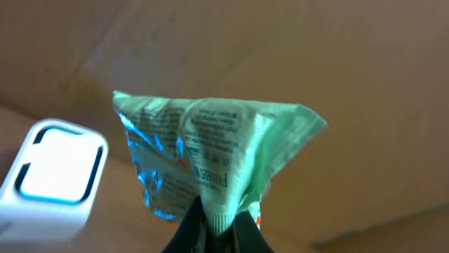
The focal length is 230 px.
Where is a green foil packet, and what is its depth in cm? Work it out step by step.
Location: (210, 152)
Edge pixels: (211, 225), (220, 98)
Span in pixels = √((220 − 211)² + (225 − 98)²) = 127 px
Physical span ≈ 4.5 cm
Distance = focal length × physical span ÷ span in pixels = 230 × 4.5 ÷ 127 = 8.1 cm
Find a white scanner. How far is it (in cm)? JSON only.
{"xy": [57, 175], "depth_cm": 25.1}
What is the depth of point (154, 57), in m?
0.299
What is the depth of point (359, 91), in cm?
34.1
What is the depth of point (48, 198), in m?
0.241
